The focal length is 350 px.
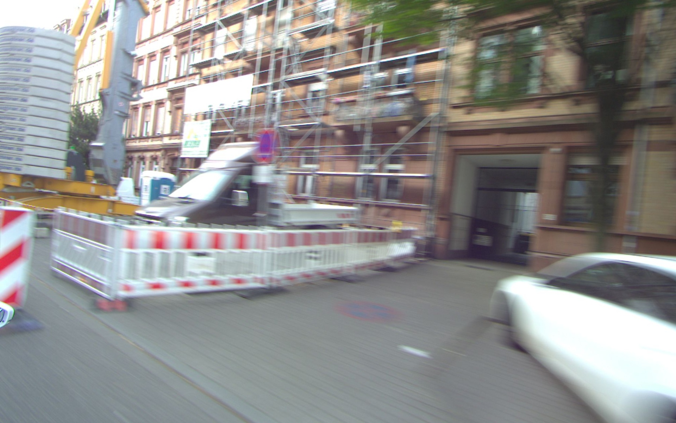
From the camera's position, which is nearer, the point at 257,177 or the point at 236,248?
the point at 236,248

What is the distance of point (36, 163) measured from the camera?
9945 millimetres

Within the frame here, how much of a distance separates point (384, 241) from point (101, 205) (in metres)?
10.2

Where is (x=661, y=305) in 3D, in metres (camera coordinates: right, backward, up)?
(2.30, -2.48, -0.58)

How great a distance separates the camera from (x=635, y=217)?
9140 millimetres

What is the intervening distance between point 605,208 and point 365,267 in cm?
492

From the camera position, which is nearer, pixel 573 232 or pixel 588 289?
pixel 588 289

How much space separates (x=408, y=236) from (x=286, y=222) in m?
3.91

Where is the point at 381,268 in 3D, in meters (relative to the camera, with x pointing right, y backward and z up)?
(1.09, -9.12, -1.20)

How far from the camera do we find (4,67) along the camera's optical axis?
32.7ft

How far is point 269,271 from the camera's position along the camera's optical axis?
801 centimetres

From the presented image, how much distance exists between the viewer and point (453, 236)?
42.2 ft

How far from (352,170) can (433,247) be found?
4.57m

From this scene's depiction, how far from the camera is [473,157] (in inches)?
505

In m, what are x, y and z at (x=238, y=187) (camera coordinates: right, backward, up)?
(-2.26, -7.73, 0.73)

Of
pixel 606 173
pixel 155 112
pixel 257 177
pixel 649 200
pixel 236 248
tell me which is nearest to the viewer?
pixel 236 248

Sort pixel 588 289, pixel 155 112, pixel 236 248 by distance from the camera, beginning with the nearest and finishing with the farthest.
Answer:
pixel 588 289 < pixel 236 248 < pixel 155 112

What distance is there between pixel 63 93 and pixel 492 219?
1770 cm

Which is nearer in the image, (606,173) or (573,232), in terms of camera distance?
(606,173)

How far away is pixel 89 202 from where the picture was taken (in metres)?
12.2

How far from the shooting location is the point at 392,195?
19551 millimetres

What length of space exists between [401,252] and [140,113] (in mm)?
24602

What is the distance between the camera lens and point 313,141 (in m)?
15.9
